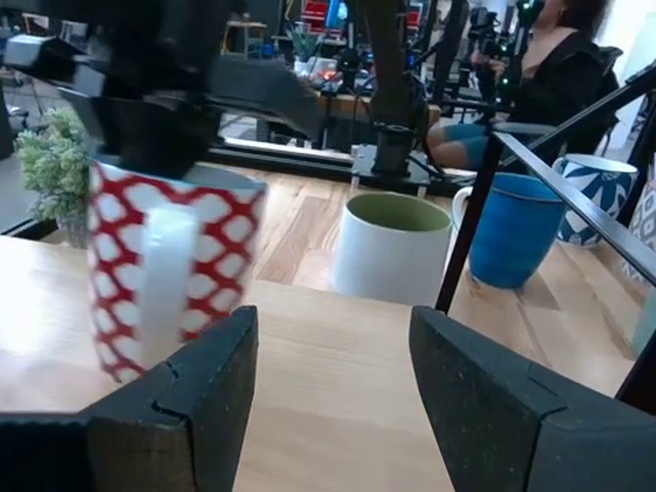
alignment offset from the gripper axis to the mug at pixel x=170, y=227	left by 58 millimetres and up by 7 millimetres
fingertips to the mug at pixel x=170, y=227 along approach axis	60 millimetres
